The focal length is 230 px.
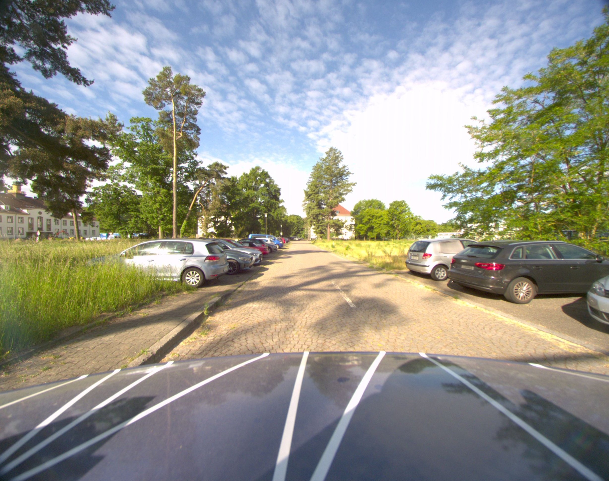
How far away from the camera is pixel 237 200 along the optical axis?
70647 millimetres

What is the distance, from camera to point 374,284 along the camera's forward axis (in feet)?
26.6

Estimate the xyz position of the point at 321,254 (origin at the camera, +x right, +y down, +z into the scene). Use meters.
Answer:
(1.52, 1.31, 20.98)

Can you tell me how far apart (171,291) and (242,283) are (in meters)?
2.69

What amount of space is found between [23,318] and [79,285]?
0.97m

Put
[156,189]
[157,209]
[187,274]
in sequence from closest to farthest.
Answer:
[187,274] < [156,189] < [157,209]

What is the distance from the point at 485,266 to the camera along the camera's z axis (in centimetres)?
531

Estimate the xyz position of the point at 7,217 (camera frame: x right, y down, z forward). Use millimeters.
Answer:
(-97849, -7386, 75390)

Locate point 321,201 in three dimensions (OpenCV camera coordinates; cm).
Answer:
(539, -1214, 7043)

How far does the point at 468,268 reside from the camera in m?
5.71

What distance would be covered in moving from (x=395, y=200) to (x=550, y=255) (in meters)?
59.4

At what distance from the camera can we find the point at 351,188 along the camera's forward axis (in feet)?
218

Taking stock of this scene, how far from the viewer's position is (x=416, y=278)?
29.8ft

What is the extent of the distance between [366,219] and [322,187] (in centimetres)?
1792

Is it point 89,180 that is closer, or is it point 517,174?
point 89,180

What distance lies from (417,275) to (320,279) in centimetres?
365

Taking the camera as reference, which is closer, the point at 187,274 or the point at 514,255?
the point at 514,255

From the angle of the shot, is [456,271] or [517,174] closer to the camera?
[456,271]

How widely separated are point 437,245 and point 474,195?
4.92 meters

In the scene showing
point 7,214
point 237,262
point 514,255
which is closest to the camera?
point 514,255

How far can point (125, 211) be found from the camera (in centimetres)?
6934

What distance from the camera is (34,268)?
3.98m

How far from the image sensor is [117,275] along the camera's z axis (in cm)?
466
